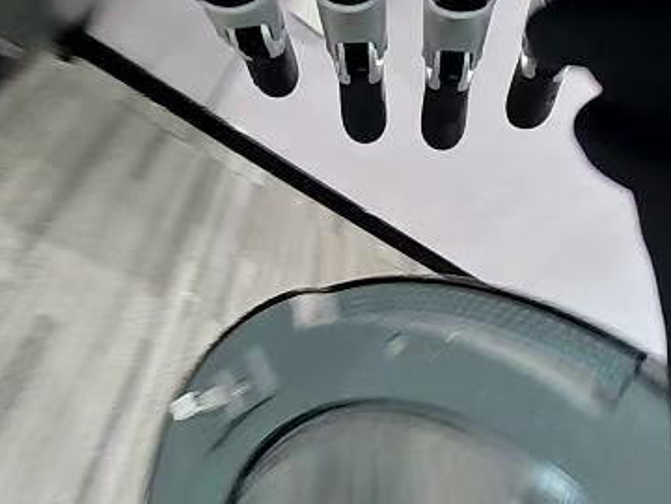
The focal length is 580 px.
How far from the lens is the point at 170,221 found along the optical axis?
0.94m

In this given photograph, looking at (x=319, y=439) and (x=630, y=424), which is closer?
(x=630, y=424)

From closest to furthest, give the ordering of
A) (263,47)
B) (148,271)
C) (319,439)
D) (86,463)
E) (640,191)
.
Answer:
(640,191) → (263,47) → (319,439) → (86,463) → (148,271)

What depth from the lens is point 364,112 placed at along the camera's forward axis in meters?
0.19

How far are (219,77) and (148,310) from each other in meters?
0.43

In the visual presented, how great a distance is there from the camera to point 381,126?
192 millimetres

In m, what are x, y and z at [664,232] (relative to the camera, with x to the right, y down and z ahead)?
(0.037, -0.002, 0.061)

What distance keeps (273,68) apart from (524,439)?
0.530ft

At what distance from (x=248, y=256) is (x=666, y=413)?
84.2cm

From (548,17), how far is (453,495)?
21.4 cm

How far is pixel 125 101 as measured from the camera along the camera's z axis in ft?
3.39

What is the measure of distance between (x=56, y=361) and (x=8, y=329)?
6.0cm

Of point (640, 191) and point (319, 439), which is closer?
point (640, 191)

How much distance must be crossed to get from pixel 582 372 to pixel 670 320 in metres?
0.14

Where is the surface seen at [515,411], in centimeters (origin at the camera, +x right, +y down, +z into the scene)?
(6.9, 6.1, 21.6)

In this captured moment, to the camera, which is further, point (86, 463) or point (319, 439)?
point (86, 463)

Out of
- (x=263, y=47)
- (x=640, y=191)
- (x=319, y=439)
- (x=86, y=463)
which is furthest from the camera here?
(x=86, y=463)

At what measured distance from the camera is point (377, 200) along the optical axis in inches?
45.42

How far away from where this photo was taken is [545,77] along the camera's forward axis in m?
0.17

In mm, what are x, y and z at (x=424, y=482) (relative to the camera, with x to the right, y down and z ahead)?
(37, 96, 240)

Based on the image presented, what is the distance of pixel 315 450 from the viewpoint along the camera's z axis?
10.49 inches

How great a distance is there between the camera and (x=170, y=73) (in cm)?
104.0

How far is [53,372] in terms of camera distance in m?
0.70
